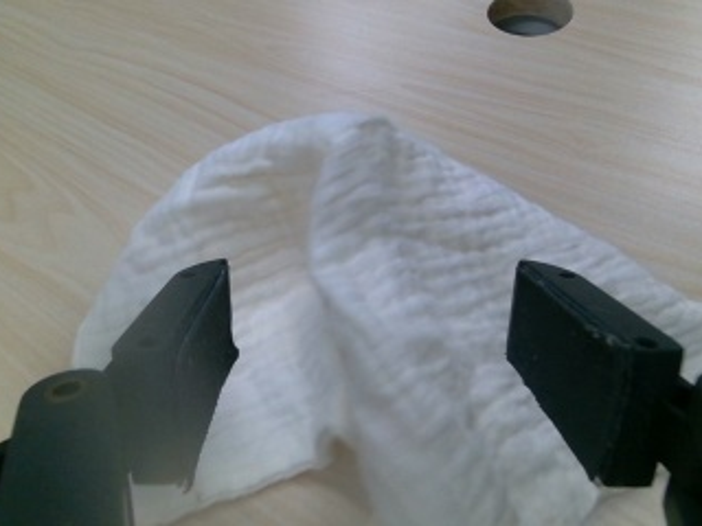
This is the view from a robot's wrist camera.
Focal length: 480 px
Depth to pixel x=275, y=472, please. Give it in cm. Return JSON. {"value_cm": 17.4}
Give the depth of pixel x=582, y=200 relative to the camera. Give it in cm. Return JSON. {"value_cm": 22.2}
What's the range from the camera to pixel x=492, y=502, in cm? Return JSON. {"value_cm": 15.9}
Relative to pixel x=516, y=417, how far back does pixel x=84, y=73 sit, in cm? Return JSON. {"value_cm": 14.9}
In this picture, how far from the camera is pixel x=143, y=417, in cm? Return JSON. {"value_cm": 6.7}
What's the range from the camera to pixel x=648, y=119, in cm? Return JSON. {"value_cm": 24.3}
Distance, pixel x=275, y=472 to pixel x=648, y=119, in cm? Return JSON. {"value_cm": 24.0}
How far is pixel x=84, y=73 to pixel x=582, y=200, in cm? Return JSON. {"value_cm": 32.7}
